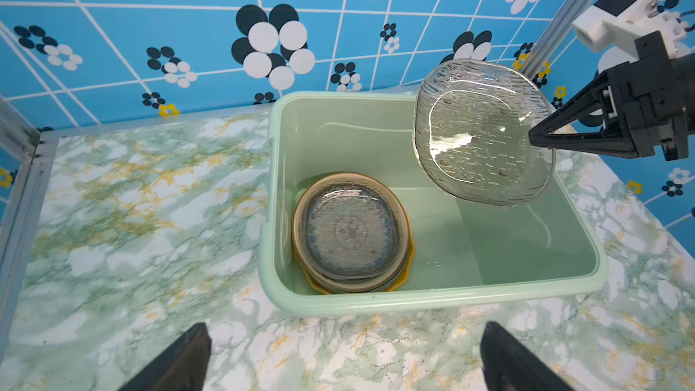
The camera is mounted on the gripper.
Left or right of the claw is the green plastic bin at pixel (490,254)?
right
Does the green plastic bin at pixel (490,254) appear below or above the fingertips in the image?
above
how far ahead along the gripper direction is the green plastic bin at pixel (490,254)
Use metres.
about 0.287 metres
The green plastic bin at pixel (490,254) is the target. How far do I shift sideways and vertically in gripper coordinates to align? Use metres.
right: 0.242 metres and down: 0.214 metres
